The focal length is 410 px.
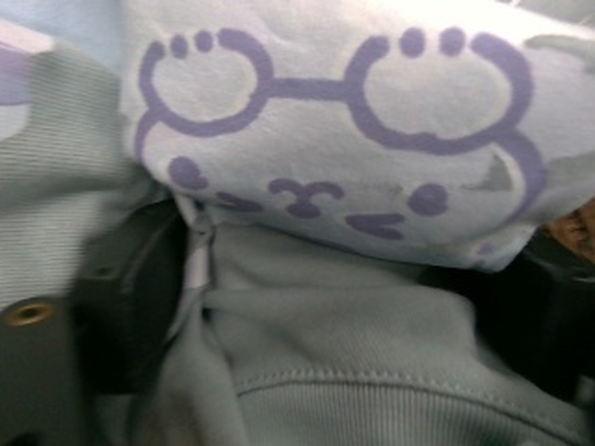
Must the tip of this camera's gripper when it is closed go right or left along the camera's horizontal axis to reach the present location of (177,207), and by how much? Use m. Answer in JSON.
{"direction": "left", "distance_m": 0.032}

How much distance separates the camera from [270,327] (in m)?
0.088

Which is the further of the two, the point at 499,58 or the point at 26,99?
the point at 26,99

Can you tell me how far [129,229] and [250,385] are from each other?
4.3 centimetres

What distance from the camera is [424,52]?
0.211ft

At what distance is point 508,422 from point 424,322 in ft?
0.071

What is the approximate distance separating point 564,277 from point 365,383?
0.041 meters

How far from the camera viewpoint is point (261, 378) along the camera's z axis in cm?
8.3

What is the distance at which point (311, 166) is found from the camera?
0.073 m

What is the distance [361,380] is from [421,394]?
0.035 ft

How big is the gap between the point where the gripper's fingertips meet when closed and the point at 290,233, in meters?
0.024

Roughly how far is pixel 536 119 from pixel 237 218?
6.1cm

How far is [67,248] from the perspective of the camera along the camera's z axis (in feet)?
0.314

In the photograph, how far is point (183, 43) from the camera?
72 millimetres

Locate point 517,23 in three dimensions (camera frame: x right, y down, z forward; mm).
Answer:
(34, -31, 64)

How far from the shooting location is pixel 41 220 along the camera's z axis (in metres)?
0.095

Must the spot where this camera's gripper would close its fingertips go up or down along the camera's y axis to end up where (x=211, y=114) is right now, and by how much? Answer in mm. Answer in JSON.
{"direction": "up", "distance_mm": 28}

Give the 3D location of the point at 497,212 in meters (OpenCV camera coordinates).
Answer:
(0.036, -0.002, 0.075)

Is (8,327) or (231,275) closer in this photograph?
(8,327)

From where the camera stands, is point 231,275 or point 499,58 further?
point 231,275

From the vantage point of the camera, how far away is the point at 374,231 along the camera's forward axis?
80 mm

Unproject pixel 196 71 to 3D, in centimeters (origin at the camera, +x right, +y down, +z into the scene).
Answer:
(-1.9, -2.8, 7.3)

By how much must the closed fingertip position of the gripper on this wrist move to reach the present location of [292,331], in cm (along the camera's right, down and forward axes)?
(-0.5, 1.6, -2.8)

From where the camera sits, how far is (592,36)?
0.065 meters

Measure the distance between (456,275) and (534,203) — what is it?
0.025 meters
